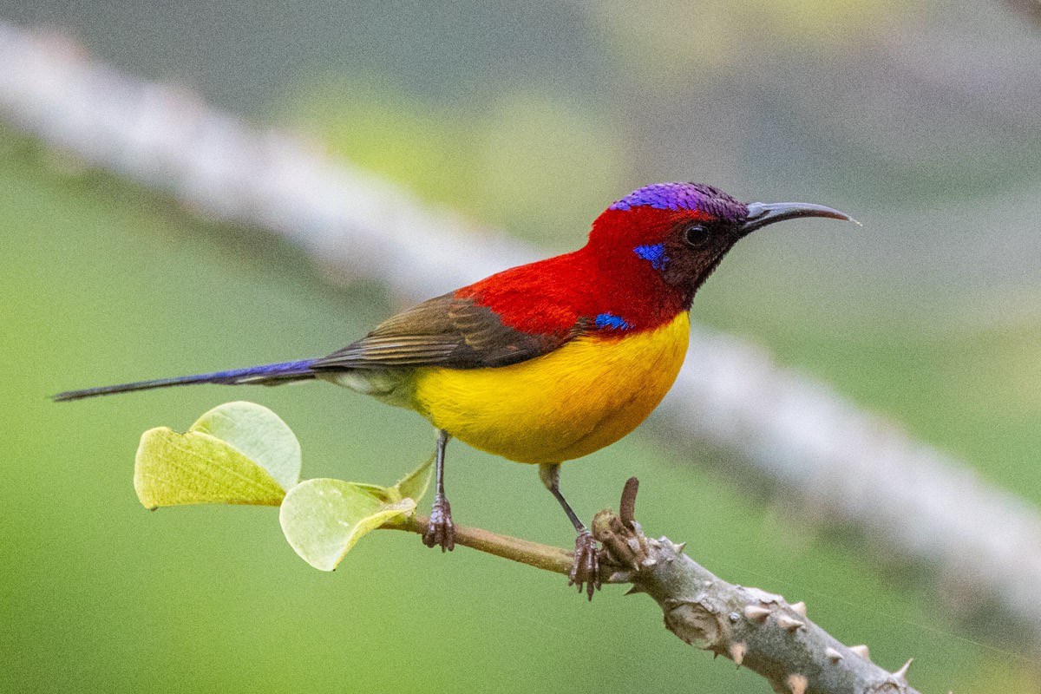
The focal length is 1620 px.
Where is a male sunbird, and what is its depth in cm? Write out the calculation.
Pixel: (542, 345)
Edges: (55, 396), (842, 214)
Size in pixels = √((842 - 55)² + (396 - 214)²) = 808 px
True size ≈ 13.4 cm
Depth = focal length × true size / size in pixels = 1620 × 13.4 / 808 = 26.9 cm
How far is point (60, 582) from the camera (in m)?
0.397
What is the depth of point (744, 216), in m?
0.254
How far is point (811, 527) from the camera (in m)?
0.407
